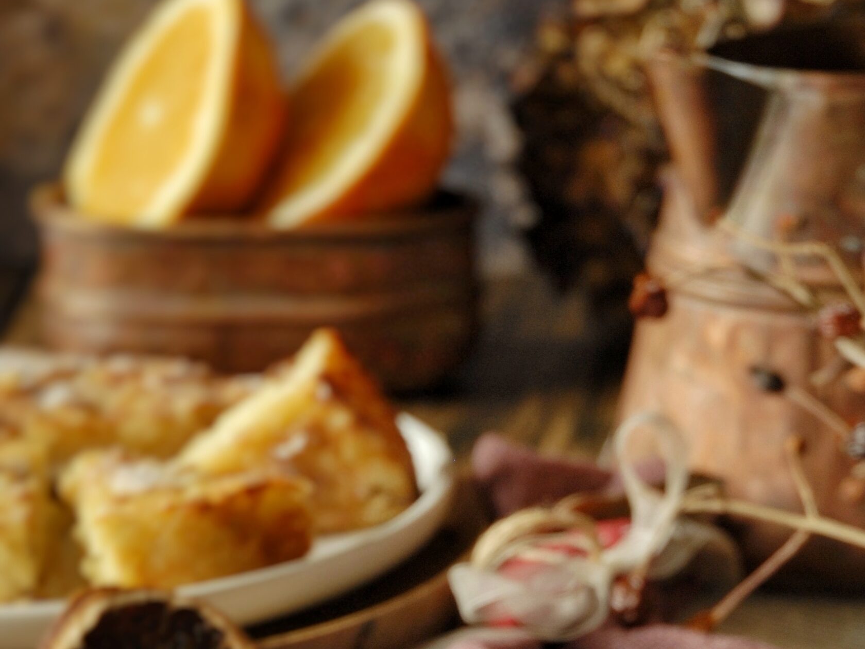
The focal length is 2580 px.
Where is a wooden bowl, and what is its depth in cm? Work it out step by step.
Location: (265, 287)
Opposite edges: (40, 283), (475, 295)
Span in pixels = √((475 − 40)² + (295 − 283)²) = 435 px
True span ≈ 17.1 cm
Distance from the camera = focal length × true span ÷ span in pixels = 2580 × 17.1 ÷ 435 = 101.4 cm
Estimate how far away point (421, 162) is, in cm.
101.3
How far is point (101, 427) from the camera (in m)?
0.771
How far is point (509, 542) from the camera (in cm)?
71.5
